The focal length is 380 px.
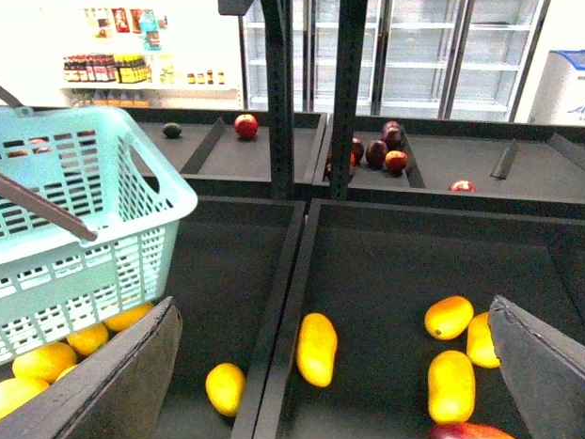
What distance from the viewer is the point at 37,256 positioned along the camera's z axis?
0.354 metres

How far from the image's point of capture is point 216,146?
1.451 meters

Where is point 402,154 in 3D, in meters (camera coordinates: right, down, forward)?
(0.357, -0.211, 1.217)

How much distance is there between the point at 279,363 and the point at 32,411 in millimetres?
506

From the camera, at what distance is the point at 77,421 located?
0.201 ft

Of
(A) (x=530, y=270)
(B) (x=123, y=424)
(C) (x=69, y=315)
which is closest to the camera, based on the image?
(B) (x=123, y=424)

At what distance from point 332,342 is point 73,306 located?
368mm

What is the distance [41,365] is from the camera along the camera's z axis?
498 mm

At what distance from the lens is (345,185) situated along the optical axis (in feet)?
3.000

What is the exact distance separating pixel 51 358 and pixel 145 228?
26.5cm

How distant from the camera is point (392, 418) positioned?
1.700 feet

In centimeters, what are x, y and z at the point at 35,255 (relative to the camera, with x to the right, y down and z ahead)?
(-24.3, 3.4, 35.2)

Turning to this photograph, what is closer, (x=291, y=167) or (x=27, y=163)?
(x=27, y=163)

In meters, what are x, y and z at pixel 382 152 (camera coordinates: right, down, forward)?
(0.304, -0.226, 1.266)

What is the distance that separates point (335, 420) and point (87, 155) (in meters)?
0.553

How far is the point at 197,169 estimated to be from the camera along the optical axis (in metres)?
1.252

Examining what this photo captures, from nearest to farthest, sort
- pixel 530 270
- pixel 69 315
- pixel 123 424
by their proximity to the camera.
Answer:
pixel 123 424, pixel 69 315, pixel 530 270

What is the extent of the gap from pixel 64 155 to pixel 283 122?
45.3 cm

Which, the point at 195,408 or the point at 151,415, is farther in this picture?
the point at 195,408

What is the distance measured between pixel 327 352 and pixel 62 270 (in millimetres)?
377

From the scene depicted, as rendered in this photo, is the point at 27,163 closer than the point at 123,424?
No

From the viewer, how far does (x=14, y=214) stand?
56.3 cm

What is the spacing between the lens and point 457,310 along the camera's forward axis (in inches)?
24.85
